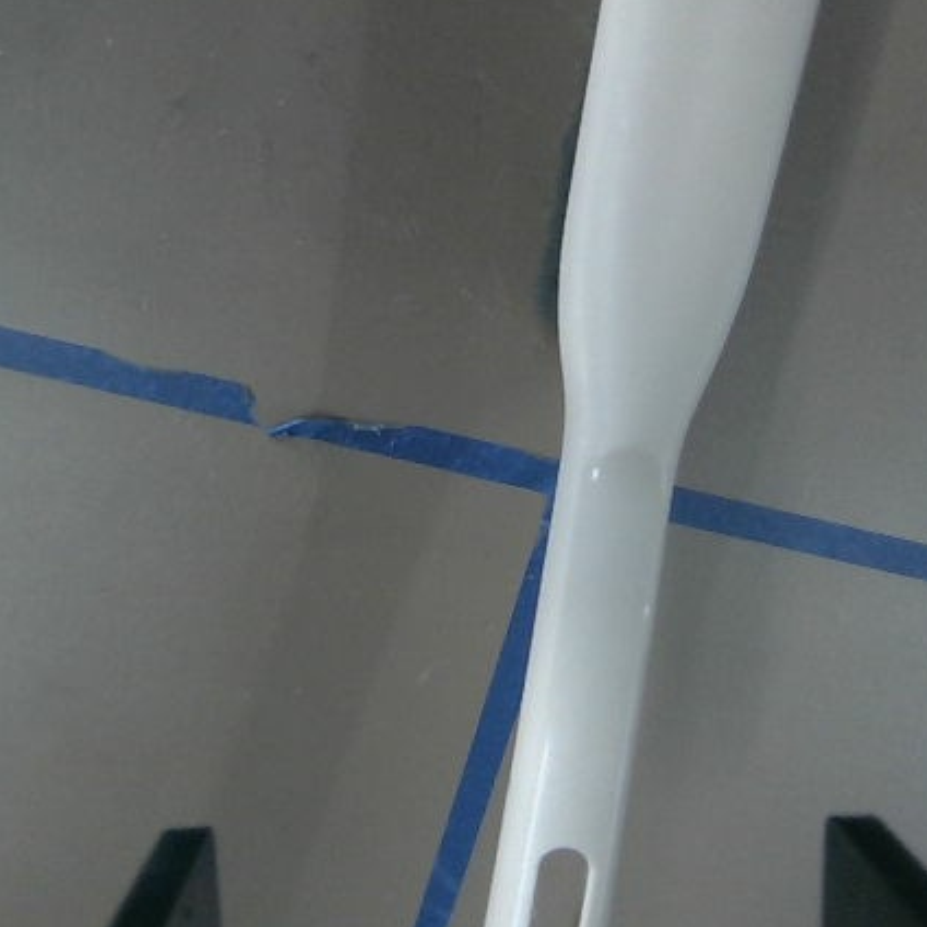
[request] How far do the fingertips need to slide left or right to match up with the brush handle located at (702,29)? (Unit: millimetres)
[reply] right by 35 millimetres
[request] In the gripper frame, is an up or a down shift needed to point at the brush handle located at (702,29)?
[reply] up
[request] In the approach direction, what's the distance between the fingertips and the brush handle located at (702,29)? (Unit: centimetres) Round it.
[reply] 4 centimetres
